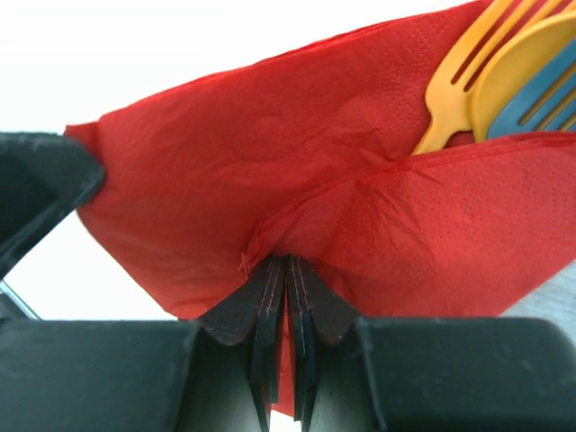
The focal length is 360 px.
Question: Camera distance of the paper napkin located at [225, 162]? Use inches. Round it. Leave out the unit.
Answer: 4

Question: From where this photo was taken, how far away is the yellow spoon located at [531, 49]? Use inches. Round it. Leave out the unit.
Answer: 4

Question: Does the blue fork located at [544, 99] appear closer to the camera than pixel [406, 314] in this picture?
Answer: Yep

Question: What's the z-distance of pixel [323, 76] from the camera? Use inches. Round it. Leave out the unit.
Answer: 5

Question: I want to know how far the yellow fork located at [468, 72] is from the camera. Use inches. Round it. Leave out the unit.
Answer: 4

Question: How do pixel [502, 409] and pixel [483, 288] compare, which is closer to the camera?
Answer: pixel [502, 409]

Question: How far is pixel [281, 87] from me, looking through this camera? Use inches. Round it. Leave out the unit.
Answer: 4

